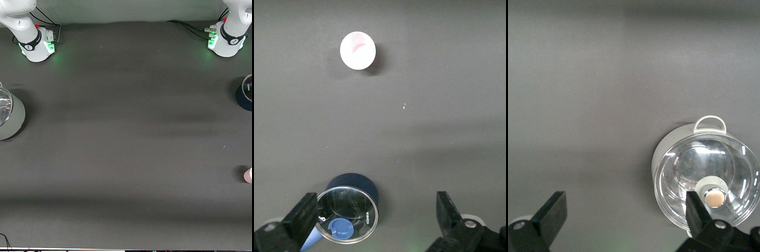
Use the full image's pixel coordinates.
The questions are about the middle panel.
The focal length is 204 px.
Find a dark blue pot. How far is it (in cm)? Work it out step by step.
Pixel: (355, 185)
Edge pixels: (333, 178), (377, 192)
Size in the image = sqrt((377 - 333)**2 + (192 - 178)**2) = 46 px
Real size ~ 13.2 cm
Depth = focal length * real size / size in the image = 204 * 13.2 / 46 = 58.5 cm
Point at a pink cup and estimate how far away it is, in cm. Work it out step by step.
Pixel: (357, 50)
Edge pixels: (358, 31), (358, 69)
Size in the image = 69 - 31 = 38 px
Real size ~ 7.9 cm
Depth = focal length * real size / size in the image = 204 * 7.9 / 38 = 42.4 cm
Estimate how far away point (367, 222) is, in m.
0.55
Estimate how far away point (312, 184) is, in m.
0.59
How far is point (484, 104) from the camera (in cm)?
53.6
